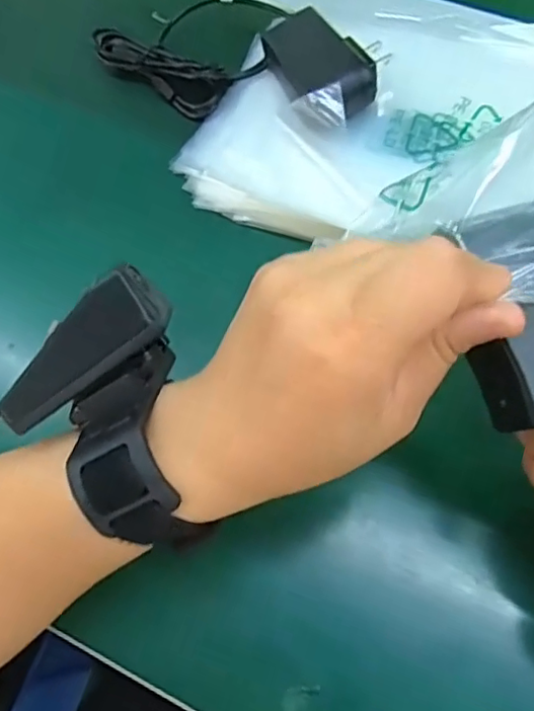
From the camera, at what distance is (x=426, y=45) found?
0.369m

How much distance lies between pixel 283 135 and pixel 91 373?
0.665ft

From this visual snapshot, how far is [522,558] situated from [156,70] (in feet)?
1.199

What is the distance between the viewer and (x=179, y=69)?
14.89 inches

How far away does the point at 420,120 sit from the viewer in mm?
349

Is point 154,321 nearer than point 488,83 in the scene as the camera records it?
Yes

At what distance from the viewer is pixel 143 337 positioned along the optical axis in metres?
0.213

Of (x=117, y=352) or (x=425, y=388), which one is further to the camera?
(x=117, y=352)

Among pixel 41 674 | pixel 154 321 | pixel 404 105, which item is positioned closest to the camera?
pixel 154 321

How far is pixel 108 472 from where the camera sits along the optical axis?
0.204 m

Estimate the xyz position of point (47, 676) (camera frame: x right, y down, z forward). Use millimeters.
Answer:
(-252, 367, 691)

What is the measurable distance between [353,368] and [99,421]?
10.8 centimetres

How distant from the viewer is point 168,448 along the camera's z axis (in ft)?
0.672

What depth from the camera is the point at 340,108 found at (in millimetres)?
314

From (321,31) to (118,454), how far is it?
0.279m

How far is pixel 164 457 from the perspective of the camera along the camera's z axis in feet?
0.668

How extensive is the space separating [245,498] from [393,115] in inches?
9.75

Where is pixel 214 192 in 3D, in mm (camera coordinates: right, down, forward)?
(-31, -95, 351)

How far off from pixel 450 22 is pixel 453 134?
0.101 metres

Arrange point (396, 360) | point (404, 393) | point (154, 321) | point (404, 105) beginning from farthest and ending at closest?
point (404, 105), point (154, 321), point (404, 393), point (396, 360)

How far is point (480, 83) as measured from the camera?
356 mm

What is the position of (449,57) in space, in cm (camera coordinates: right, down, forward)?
(11.1, -18.1, 36.5)
